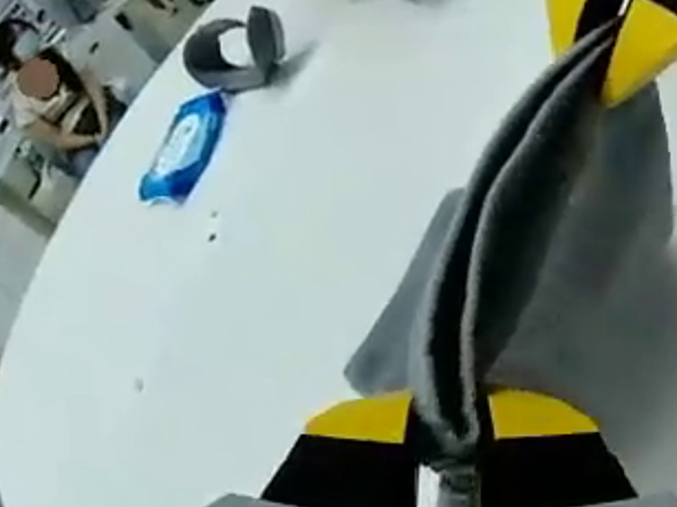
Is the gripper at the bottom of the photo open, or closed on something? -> It is closed on the grey fabric.
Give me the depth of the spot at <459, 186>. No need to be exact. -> 38 cm
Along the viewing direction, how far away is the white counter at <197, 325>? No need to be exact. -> 49 cm
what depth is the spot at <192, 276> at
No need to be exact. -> 53 cm
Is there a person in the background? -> Yes, a person is seated in the background at the upper left.
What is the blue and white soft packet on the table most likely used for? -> Holding wipes or tissues
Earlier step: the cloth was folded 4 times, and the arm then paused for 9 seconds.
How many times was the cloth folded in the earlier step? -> 4 times
